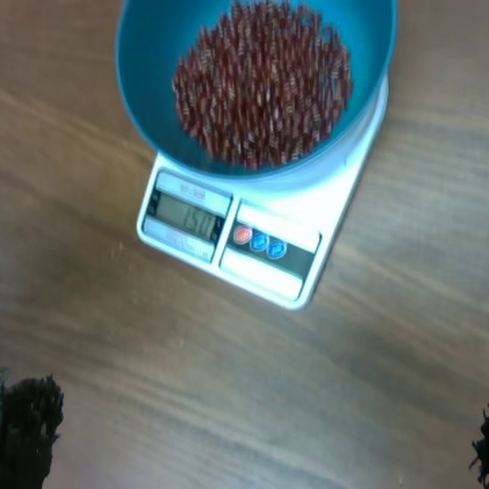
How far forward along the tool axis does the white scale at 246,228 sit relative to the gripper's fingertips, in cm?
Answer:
23
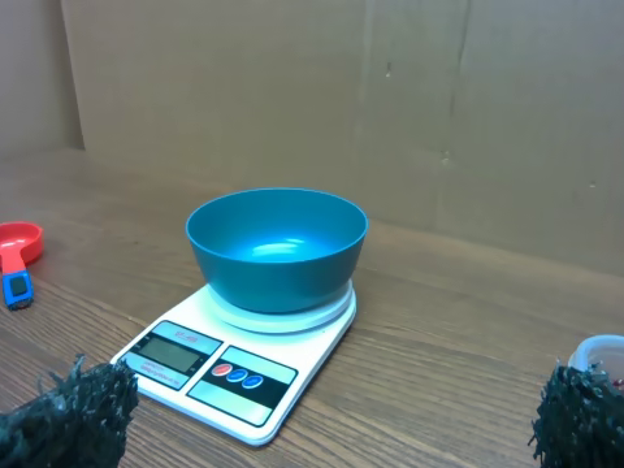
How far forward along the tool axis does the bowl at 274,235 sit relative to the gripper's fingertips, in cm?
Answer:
35
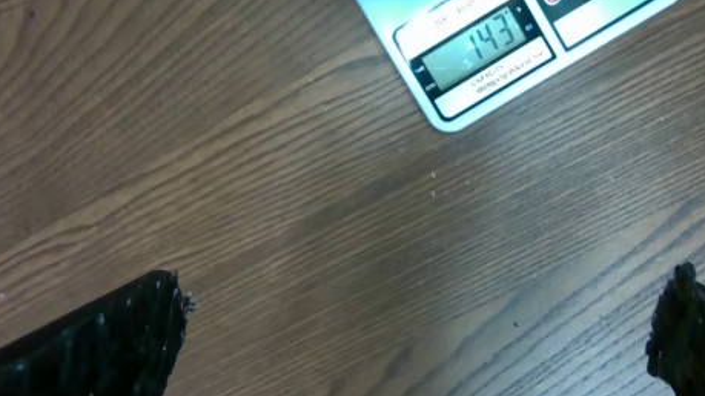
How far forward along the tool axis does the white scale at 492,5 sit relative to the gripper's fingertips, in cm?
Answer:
19
